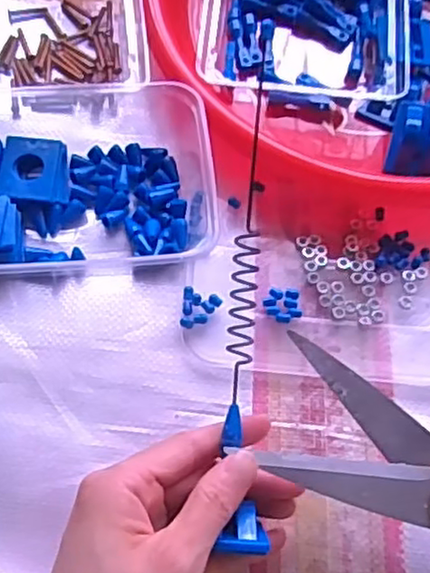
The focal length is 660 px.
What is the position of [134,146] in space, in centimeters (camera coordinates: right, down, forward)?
(-5.0, -8.2, 40.3)

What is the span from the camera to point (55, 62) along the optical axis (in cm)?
43.4

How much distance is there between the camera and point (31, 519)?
0.994ft

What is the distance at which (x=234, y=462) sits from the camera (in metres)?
0.280

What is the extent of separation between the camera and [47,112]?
1.363 feet

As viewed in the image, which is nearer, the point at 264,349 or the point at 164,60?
the point at 264,349

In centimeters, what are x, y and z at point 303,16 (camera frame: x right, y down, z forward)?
(5.6, -17.4, 45.7)

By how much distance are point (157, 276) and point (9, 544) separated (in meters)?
0.160

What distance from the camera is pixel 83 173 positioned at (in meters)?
0.389

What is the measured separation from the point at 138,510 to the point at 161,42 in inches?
10.89

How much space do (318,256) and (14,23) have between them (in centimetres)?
25.6

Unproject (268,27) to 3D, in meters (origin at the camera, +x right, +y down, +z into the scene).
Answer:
(0.032, -0.165, 0.450)

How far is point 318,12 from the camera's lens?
45.5 cm

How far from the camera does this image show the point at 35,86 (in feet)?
1.390

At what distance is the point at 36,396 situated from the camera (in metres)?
0.329

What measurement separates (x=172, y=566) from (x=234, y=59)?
0.318 meters

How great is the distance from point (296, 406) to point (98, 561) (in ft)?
0.467

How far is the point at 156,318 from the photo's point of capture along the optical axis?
1.175 feet

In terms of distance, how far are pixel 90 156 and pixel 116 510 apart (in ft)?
0.728
